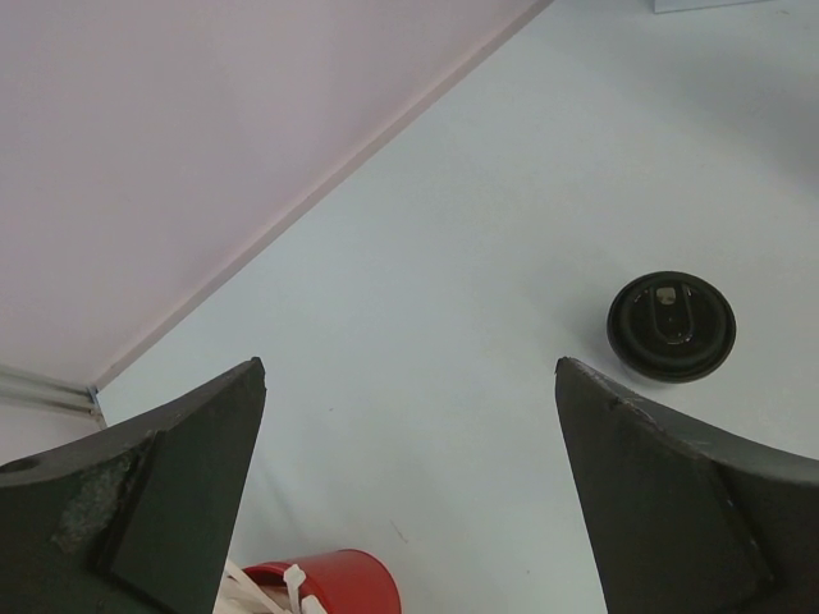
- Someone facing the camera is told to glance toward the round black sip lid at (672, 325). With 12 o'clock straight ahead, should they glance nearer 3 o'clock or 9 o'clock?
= 9 o'clock
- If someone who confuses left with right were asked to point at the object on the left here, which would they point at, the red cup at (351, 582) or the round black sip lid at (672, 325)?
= the round black sip lid
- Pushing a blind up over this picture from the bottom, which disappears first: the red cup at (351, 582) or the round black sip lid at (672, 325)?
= the red cup
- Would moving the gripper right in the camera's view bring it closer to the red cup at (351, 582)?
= no
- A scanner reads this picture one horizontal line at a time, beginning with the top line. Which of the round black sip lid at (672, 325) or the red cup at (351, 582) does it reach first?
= the round black sip lid
